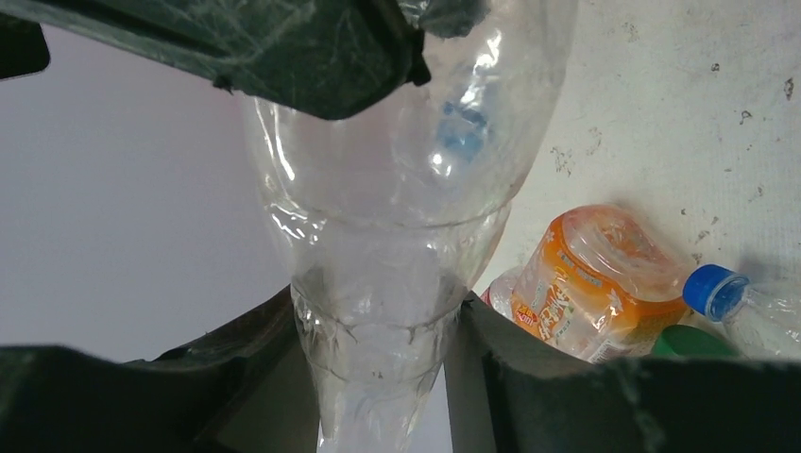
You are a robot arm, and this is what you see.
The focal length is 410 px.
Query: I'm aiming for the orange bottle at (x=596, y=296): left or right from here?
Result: right
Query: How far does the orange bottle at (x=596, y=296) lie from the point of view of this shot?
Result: ~289 millimetres
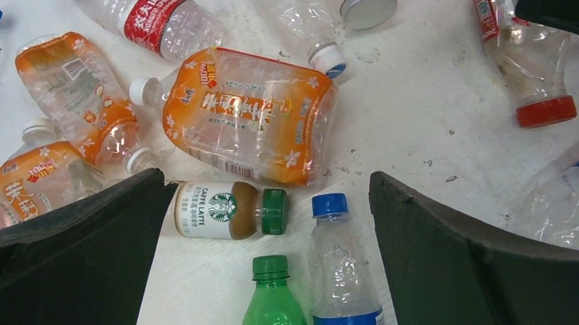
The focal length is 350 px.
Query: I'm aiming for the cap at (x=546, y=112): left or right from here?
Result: right
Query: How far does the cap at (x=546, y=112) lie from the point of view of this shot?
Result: ~283 millimetres
